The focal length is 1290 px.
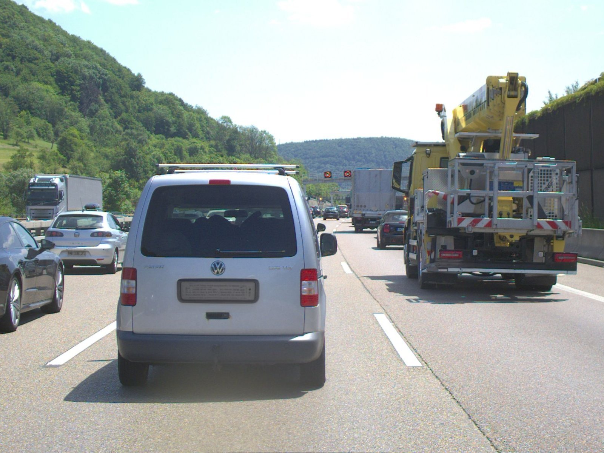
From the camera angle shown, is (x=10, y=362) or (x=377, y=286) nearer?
(x=10, y=362)

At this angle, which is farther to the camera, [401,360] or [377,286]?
[377,286]

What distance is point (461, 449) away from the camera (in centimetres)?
822

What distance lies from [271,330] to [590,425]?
2.47 meters

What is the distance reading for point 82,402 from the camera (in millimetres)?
10117

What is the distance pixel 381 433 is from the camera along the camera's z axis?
8.82 meters

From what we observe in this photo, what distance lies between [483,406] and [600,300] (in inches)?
465

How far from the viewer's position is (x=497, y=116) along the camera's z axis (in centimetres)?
2284

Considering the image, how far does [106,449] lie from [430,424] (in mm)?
2332

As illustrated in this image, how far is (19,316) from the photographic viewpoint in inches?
603

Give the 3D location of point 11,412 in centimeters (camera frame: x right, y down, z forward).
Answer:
(-214, 137, 956)

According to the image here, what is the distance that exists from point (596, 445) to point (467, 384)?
9.70ft

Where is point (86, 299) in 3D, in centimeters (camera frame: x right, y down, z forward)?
(-354, 118, 2126)

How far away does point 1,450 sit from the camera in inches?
316

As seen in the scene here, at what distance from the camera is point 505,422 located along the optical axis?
30.1 ft

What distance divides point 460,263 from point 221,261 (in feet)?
38.5

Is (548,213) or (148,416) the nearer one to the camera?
(148,416)

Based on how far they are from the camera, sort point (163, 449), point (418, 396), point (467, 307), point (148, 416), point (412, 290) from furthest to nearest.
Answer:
1. point (412, 290)
2. point (467, 307)
3. point (418, 396)
4. point (148, 416)
5. point (163, 449)

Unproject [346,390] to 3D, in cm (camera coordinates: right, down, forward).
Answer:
(37, 135, 1072)

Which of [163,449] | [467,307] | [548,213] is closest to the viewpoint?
[163,449]

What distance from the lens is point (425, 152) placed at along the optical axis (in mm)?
28506

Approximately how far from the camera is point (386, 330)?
15923 mm

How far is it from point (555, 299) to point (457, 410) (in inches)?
463
